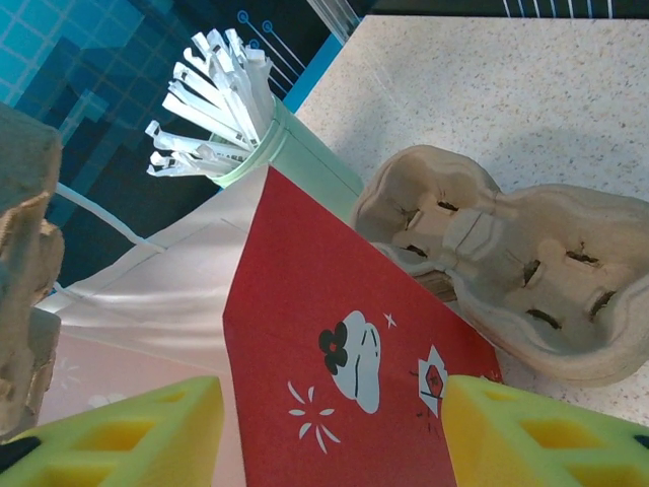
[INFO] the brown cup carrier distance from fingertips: 22.8 cm.
